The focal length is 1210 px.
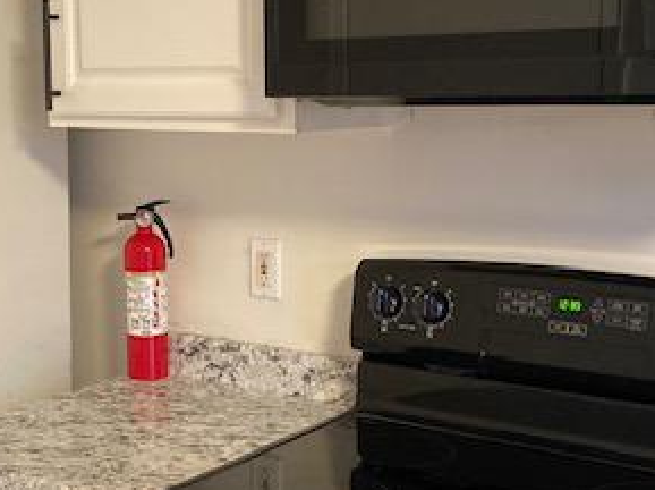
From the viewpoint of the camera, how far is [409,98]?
165 cm

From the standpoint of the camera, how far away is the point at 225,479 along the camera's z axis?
5.51ft

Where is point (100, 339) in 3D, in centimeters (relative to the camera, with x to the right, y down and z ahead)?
(-47, 19, 248)

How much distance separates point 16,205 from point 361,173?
654 millimetres

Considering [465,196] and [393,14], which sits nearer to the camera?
[393,14]

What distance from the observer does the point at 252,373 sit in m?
2.19

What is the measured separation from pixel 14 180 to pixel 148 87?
45 cm

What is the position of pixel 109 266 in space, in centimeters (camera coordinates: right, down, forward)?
(-44, 4, 245)

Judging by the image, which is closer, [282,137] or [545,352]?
[545,352]

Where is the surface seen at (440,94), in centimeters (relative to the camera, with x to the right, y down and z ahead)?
(14, -19, 156)

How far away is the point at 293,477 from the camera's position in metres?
1.70

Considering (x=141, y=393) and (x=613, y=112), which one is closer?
(x=613, y=112)

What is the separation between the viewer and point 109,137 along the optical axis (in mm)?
2390

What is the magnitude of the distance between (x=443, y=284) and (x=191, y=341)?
568 mm

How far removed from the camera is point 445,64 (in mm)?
1550

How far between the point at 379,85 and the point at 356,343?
54 centimetres

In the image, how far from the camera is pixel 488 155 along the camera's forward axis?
1944 millimetres

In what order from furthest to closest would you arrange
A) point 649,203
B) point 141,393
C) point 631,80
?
point 141,393, point 649,203, point 631,80

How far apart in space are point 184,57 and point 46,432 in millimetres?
633

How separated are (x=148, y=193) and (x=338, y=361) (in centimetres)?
54

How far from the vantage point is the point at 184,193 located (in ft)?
7.57

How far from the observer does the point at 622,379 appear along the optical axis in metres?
1.77

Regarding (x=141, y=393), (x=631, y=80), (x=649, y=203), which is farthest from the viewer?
(x=141, y=393)
